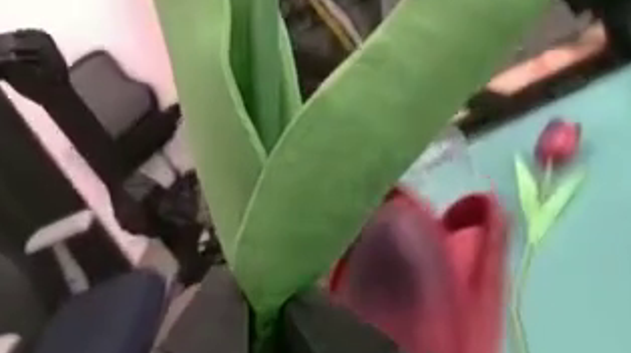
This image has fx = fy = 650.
How far back from the lens is the leaves seen at (402, 65)? In mm, please.
90 mm
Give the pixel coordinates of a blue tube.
The camera can't see the blue tube from here.
How distant is the point at (320, 239) from the point at (627, 253)? In mm, please.
513 mm
